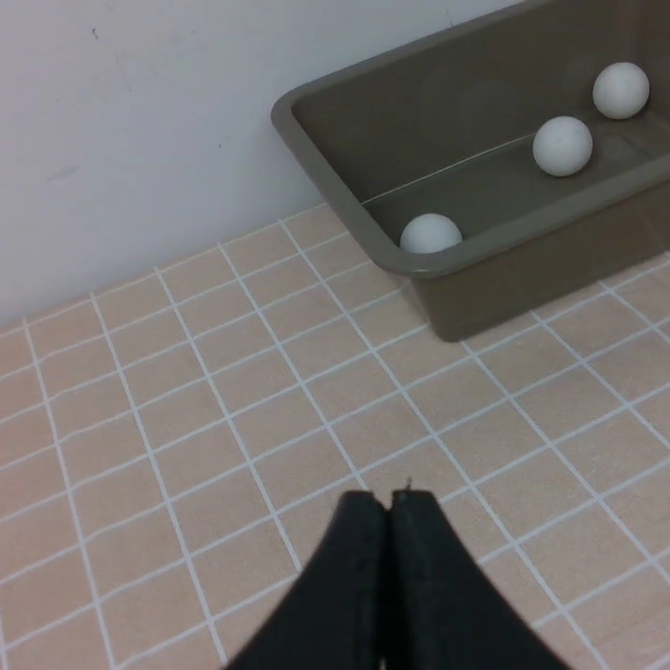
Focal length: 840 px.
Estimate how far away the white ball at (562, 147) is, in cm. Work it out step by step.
Physical span: about 4.0 cm
Edge pixels: (562, 116), (562, 176)
Span in pixels = 176 - 116 = 60 px
Depth = focal length * physical span / span in pixels = 840 * 4.0 / 60 = 56.0 cm
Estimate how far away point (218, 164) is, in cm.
58.5
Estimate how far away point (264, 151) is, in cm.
59.4
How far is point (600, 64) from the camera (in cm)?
63.5
